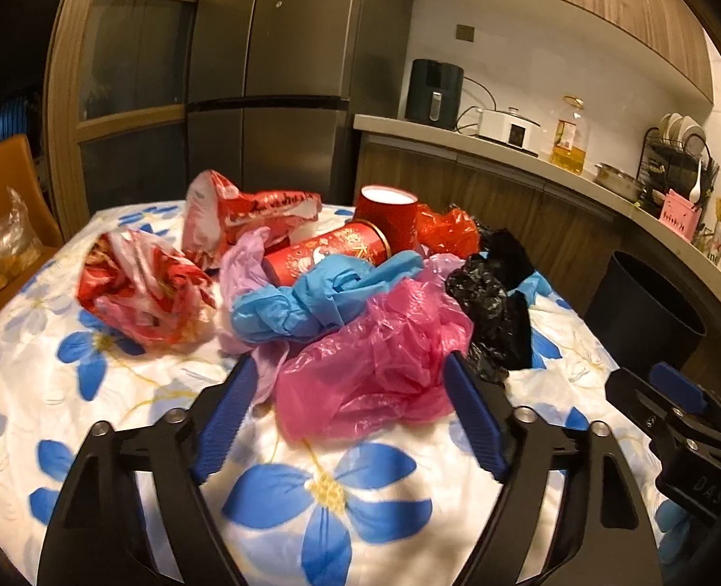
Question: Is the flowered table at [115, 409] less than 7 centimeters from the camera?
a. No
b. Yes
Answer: a

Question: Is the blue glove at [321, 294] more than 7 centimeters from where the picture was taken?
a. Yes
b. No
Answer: a

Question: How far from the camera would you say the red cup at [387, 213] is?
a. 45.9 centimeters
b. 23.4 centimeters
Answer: b

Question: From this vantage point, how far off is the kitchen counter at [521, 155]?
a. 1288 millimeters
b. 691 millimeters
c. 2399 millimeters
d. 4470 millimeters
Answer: b

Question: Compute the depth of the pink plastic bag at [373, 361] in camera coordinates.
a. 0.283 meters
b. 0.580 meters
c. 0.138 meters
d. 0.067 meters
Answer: c

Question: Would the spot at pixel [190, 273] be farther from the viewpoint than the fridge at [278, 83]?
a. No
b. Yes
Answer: a

